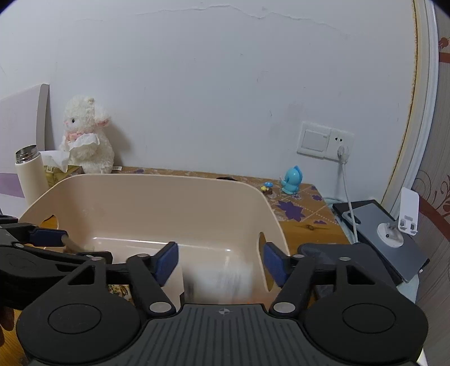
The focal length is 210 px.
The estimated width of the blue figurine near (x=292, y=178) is 0.04 m.
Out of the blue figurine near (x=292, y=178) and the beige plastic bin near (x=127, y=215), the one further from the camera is the blue figurine.
